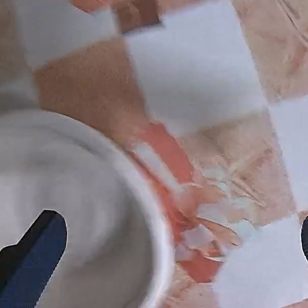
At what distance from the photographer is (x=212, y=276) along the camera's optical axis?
0.208 m

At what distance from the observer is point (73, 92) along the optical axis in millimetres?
204

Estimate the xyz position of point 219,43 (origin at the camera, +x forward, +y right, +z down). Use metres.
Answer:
(0.188, 0.041, -0.069)

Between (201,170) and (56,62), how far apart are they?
0.121 meters

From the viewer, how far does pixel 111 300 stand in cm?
19.1

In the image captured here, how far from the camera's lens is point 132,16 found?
0.192 m

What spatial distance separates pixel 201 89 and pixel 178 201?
73mm

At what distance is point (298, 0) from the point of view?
0.565 feet

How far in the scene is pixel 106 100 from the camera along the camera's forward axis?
0.202m

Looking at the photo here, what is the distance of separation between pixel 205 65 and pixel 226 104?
2.8cm

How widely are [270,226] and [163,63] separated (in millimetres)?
127

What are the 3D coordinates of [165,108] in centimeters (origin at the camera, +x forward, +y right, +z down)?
(19.7, 0.7, -2.9)

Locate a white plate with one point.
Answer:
(90,259)

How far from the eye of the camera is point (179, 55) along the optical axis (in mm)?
192

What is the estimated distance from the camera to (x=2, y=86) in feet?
0.703
